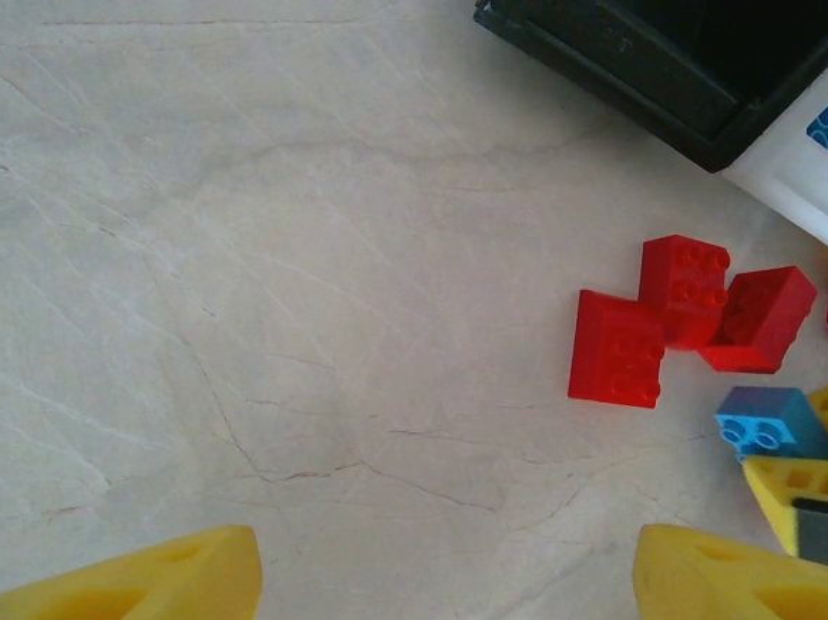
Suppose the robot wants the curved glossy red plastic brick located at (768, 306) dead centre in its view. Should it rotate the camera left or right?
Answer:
right
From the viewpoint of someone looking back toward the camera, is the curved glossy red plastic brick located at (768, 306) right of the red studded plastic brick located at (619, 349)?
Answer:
no
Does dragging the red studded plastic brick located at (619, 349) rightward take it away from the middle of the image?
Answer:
yes
